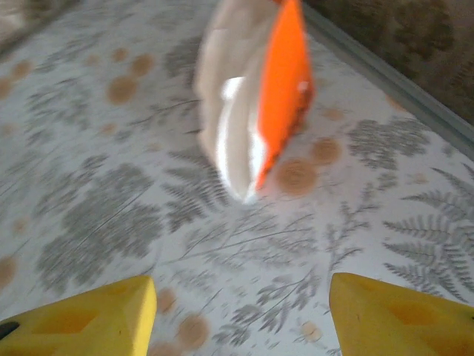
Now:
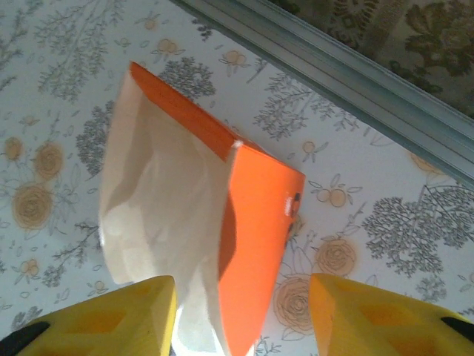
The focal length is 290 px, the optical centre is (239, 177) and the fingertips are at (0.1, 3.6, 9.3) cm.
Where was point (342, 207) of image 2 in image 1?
[336, 121]
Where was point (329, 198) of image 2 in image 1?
[328, 114]
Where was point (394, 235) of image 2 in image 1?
[368, 143]
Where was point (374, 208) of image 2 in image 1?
[357, 125]
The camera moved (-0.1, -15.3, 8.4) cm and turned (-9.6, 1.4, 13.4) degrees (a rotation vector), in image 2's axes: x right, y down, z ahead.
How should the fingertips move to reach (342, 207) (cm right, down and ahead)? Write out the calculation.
In image 1: (336, 121)
Lens distortion: small
With the camera's turn undone = (336, 121) rotated by (9.6, -1.4, -13.4) degrees = (311, 48)
Disparity in y = 48 - 207 = -159 px
Pixels from centre = 48 - 177 = -129 px
Depth = (focal length × move down - pixels from centre × move ahead) / disparity = (290 × (-15.3) - (-129) × 8.4) / (-159) = (-4437 - (-1083.6)) / (-159) = -3353.4 / (-159) = 21.1 cm
Right of the camera = (x - centre x) × depth / focal length = (342 - 239) × 21.1 / 290 = 7.5 cm
Down from the camera = (y - centre y) × depth / focal length = (207 - 177) × 21.1 / 290 = 2.2 cm
From the fingertips = (right, down, depth) - fingertips = (7.5, 2.2, 21.1) - (0.1, 3.6, 9.3) = (7.4, -1.4, 11.8) cm
Between the fingers? no
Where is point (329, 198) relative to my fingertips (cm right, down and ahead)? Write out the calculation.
In image 1: (328, 114)
Lens distortion: small
With the camera's turn undone = (328, 114) rotated by (9.6, -1.4, -13.4) degrees = (302, 42)
Disparity in y = 42 - 198 = -156 px
Pixels from centre = 42 - 177 = -135 px
Depth = (focal length × move down - pixels from centre × move ahead) / disparity = (290 × (-15.3) - (-135) × 8.4) / (-156) = (-4437 - (-1134)) / (-156) = -3303 / (-156) = 21.2 cm
Right of the camera = (x - centre x) × depth / focal length = (329 - 239) × 21.2 / 290 = 6.6 cm
Down from the camera = (y - centre y) × depth / focal length = (198 - 177) × 21.2 / 290 = 1.5 cm
From the fingertips = (right, down, depth) - fingertips = (6.6, 1.5, 21.2) - (0.1, 3.6, 9.3) = (6.5, -2.1, 11.9) cm
Between the fingers? no
